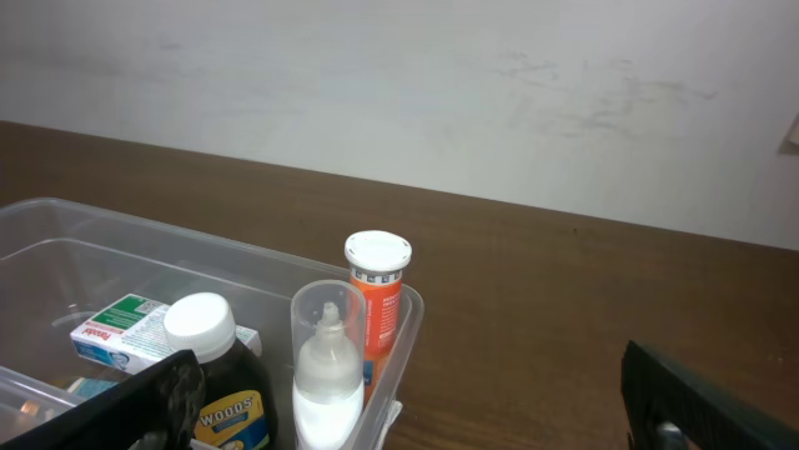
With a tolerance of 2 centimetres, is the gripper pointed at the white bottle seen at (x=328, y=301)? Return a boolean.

false

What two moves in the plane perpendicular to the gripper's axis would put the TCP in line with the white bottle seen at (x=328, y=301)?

2.8 centimetres left, then 2.7 centimetres down

